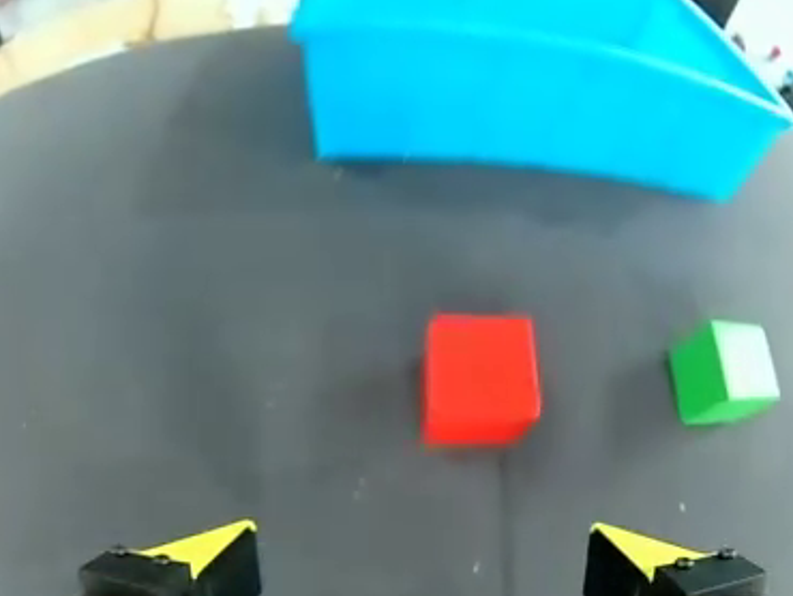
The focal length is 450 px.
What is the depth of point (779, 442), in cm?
15.2
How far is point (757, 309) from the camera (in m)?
0.18
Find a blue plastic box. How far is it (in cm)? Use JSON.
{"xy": [453, 48], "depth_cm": 13.3}
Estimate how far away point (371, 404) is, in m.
0.14
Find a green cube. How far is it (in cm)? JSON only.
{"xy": [719, 365], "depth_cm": 13.1}
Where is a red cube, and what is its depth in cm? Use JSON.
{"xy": [481, 386], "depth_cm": 11.9}
